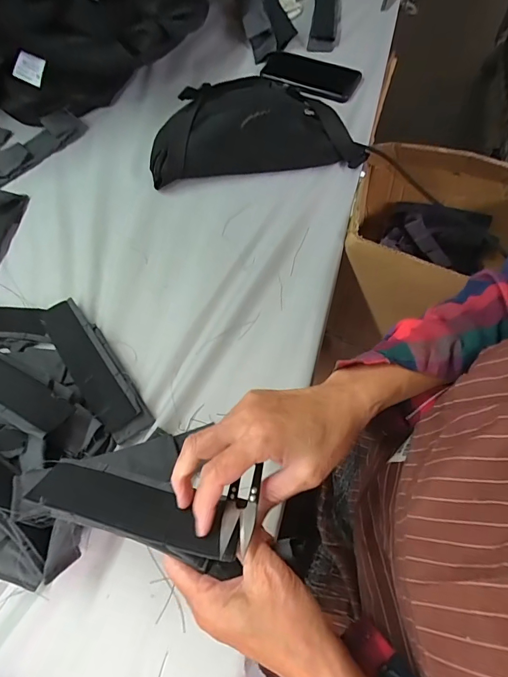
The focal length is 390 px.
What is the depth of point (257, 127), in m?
0.539
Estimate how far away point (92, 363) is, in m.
0.444
